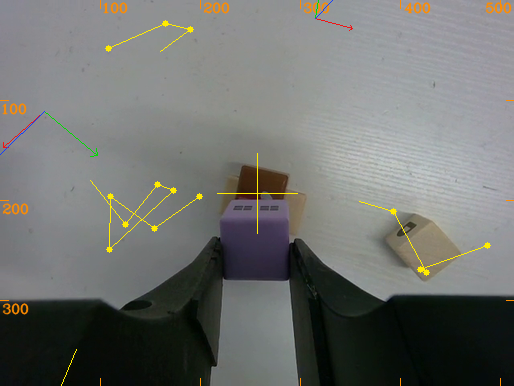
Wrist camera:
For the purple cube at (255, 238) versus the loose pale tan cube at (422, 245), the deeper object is the loose pale tan cube.
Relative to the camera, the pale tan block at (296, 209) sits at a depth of 22.5 cm.
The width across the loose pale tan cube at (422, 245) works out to 3.6 cm.
